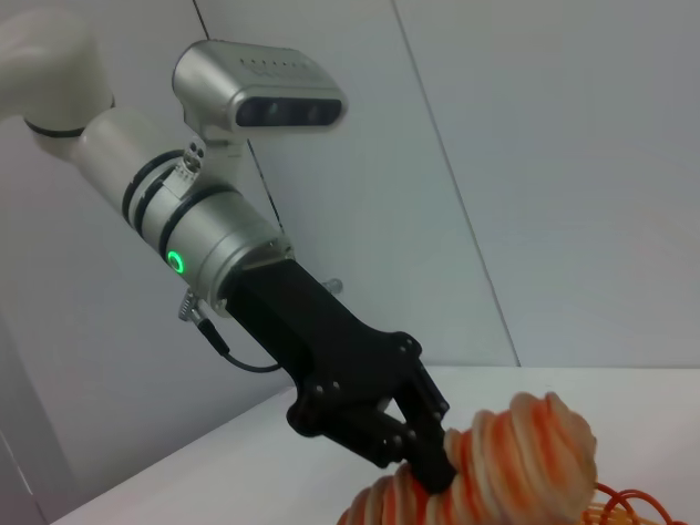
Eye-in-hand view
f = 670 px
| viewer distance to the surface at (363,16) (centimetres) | 76.5 |
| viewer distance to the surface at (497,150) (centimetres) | 66.7 |
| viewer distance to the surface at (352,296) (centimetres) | 99.7 |
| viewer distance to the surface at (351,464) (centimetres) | 65.5 |
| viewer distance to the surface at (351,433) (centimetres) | 33.0 |
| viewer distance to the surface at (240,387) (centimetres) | 103.8 |
